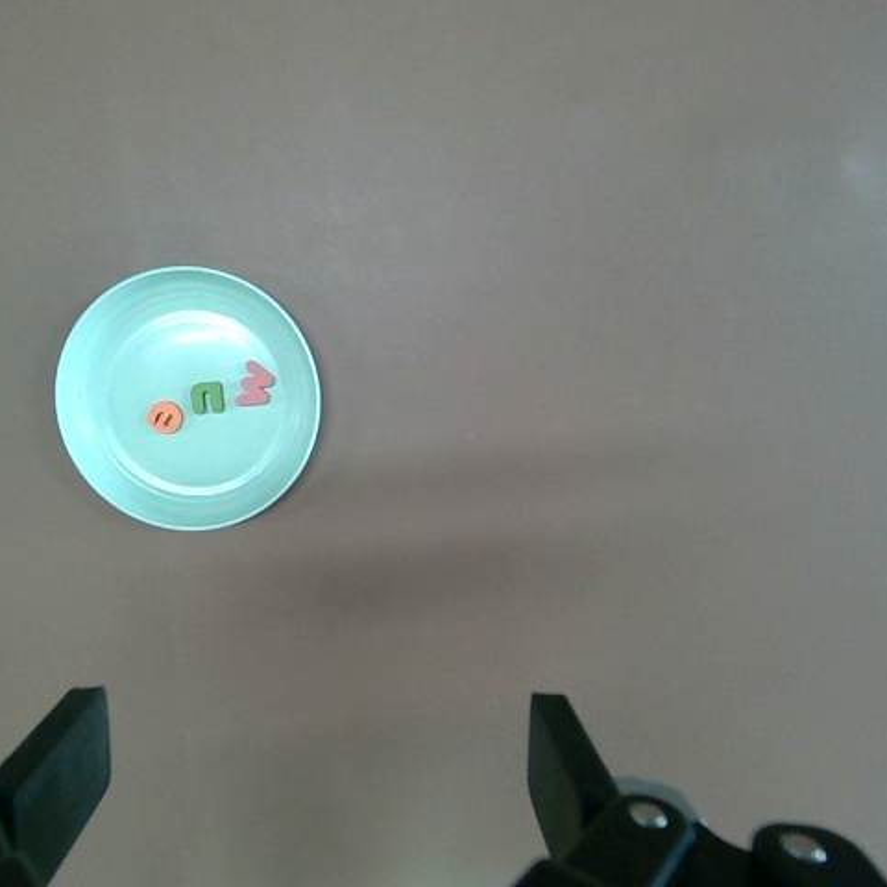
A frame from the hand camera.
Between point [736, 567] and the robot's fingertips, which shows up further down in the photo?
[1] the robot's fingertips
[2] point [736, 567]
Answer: [1] the robot's fingertips
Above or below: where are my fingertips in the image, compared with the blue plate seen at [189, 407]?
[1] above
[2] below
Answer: [2] below
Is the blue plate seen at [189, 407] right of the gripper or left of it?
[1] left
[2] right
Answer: [1] left
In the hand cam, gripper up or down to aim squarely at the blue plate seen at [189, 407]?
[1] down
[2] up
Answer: [2] up
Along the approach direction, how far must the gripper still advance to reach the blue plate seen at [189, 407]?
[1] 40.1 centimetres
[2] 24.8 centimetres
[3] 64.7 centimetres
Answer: [1] 40.1 centimetres
